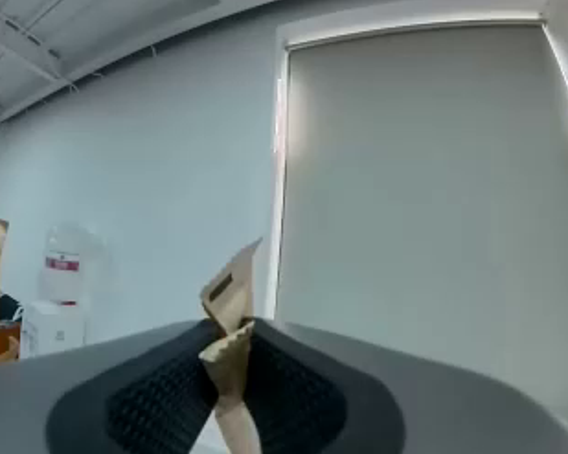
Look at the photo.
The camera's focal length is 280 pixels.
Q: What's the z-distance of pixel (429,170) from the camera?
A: Roughly 125.2 centimeters.
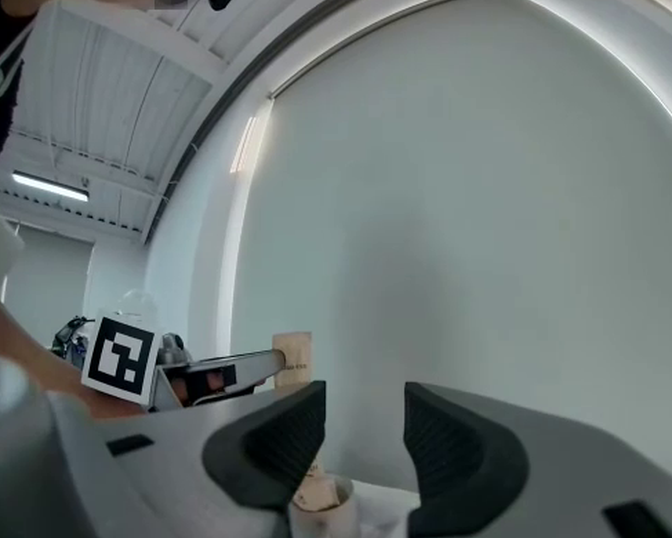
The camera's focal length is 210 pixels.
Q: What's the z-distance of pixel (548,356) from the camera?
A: Roughly 21.9 centimeters.
